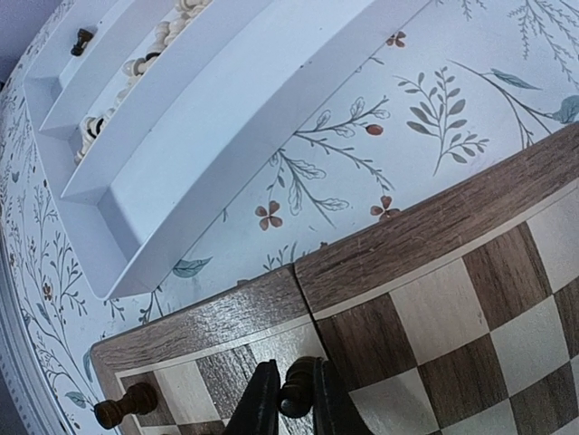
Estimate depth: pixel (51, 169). Around 6.6 inches.
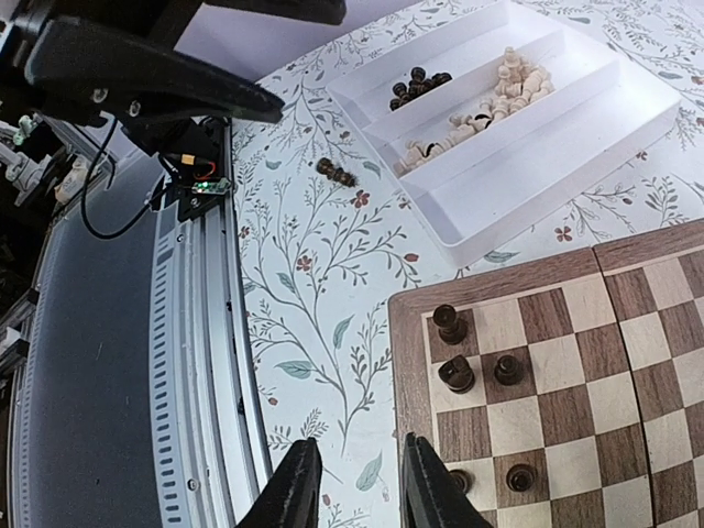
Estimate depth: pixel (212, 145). Around 18.0 inches.
